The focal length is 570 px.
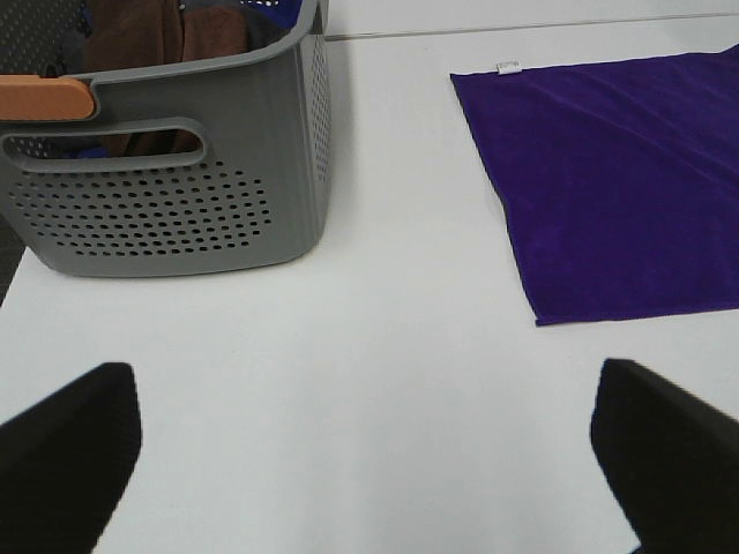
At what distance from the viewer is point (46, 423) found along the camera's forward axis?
9.0cm

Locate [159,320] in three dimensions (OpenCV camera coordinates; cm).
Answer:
(-15.6, 5.1, 42.9)

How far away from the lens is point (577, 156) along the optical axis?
0.528m

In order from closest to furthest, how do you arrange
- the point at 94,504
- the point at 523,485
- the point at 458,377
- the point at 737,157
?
the point at 94,504 < the point at 523,485 < the point at 458,377 < the point at 737,157

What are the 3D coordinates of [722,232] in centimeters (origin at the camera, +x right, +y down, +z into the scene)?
(28.3, -1.5, 45.9)

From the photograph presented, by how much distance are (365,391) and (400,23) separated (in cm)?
49.3

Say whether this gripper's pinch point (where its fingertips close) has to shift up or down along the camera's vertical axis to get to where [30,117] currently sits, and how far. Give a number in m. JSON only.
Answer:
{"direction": "up", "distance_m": 0.107}

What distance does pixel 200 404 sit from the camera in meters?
0.384

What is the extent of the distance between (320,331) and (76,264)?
19.6 cm

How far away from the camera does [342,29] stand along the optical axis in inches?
27.49

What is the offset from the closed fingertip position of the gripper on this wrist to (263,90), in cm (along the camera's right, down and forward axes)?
(-6.0, -12.5, 21.1)

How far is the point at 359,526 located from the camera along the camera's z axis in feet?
1.081

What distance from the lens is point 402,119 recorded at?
1.899ft

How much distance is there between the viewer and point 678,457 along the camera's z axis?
0.094m

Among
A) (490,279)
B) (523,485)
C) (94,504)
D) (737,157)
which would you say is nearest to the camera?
(94,504)

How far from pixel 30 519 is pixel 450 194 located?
0.448 metres

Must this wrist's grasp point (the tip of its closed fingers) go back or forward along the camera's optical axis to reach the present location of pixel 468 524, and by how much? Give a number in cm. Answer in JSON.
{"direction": "forward", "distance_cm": 20.7}

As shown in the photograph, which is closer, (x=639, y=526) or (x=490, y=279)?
(x=639, y=526)

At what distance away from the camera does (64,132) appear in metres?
0.332

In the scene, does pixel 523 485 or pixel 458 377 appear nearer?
pixel 523 485

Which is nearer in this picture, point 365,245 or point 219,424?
point 219,424

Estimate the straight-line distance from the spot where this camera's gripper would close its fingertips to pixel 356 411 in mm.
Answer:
265

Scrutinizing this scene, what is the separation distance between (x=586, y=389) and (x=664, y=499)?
301 millimetres

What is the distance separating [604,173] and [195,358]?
14.90 inches

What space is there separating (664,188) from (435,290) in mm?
227

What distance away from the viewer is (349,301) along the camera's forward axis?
1.421ft

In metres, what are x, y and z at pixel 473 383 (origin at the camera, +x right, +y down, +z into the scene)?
(0.072, 0.089, 0.385)
